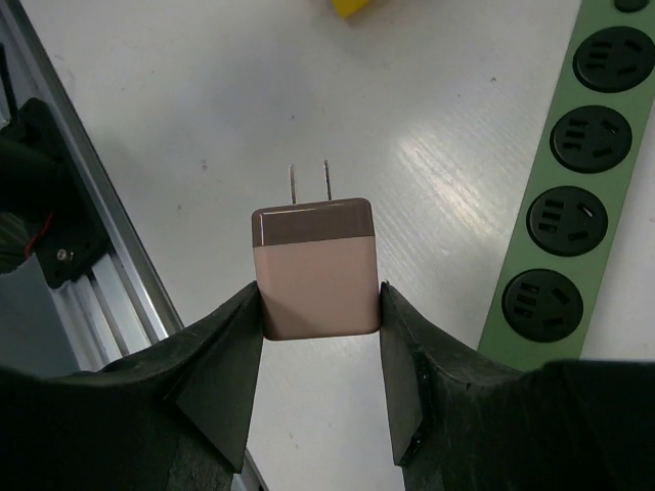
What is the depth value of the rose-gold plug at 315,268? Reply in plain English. Somewhere near 131 millimetres.
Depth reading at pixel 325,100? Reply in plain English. I'd estimate 298 millimetres.
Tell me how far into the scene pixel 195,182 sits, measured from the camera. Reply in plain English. Estimated at 328 millimetres.
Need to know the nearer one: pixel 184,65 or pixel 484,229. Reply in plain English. It looks like pixel 484,229 is nearer.
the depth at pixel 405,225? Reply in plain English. Roughly 262 millimetres.
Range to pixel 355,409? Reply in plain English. About 253 millimetres.
